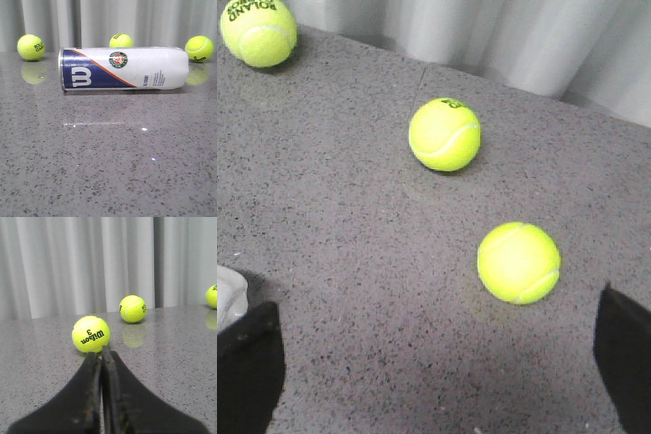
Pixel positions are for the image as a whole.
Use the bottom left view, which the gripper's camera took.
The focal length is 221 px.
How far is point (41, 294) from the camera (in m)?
0.669
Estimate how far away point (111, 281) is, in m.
0.649
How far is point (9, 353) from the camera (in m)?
0.439
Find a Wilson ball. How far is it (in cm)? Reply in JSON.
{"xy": [90, 334], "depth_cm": 37.2}
